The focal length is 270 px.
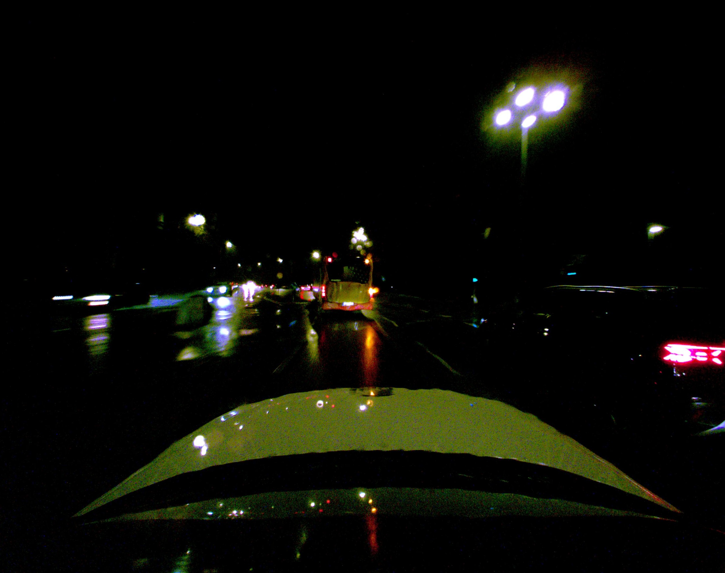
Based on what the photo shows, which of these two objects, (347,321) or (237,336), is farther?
(347,321)

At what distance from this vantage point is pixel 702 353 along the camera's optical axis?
2.19 meters

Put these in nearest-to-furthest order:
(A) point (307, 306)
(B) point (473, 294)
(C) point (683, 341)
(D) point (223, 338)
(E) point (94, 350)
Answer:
(C) point (683, 341) < (E) point (94, 350) < (D) point (223, 338) < (A) point (307, 306) < (B) point (473, 294)

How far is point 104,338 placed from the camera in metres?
7.17

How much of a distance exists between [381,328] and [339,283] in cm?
389

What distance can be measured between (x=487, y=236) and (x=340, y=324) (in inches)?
571

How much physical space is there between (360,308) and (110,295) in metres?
12.9

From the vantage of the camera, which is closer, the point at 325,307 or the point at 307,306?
the point at 325,307

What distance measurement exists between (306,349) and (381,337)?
2415 millimetres

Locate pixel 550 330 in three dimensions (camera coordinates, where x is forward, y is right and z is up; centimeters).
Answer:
(369, 249, -61)

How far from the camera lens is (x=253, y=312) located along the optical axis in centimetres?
1434

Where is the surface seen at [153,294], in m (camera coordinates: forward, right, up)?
(16.97, -13.39, -0.59)

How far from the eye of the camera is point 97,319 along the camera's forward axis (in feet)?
34.7

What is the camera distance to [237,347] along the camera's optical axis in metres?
6.58

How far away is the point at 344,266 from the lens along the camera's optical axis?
42.9ft

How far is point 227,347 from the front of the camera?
6487 mm

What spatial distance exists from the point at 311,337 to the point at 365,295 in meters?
5.49

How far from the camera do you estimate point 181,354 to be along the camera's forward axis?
19.2 feet

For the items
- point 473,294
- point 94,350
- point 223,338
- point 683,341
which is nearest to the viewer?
point 683,341

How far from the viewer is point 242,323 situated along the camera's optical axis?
33.8ft

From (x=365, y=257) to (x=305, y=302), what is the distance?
10.1m

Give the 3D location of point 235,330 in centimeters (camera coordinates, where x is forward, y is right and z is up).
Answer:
(881, -428, -147)

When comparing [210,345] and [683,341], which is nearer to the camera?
[683,341]
